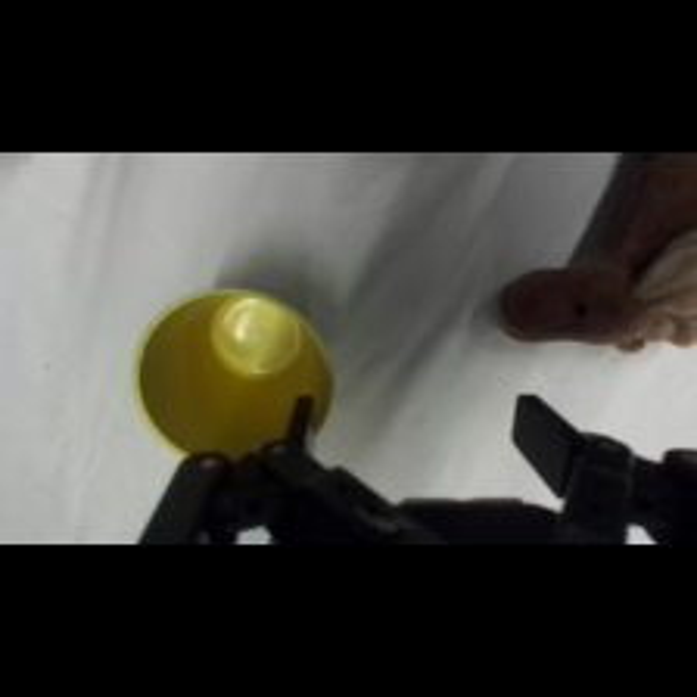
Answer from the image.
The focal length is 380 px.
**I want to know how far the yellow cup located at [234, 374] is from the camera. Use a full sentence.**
Relative to the camera, the yellow cup located at [234, 374] sits at a depth of 8.8 inches.

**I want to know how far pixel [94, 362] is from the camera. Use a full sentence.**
Along the camera's viewing axis, pixel [94, 362] is 8.9 inches out.

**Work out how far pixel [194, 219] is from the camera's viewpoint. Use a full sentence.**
Pixel [194, 219] is at a depth of 8.1 inches.

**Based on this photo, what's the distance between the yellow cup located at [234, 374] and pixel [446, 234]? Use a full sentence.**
In the real scene, the yellow cup located at [234, 374] and pixel [446, 234] are separated by 5.9 inches, point to point.

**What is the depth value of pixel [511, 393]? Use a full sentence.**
The camera is separated from pixel [511, 393] by 9.8 inches.

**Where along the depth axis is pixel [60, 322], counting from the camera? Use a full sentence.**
Pixel [60, 322] lies at roughly 8.5 inches from the camera.

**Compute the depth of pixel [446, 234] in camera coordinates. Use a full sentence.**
Looking through the camera, pixel [446, 234] is about 8.6 inches away.

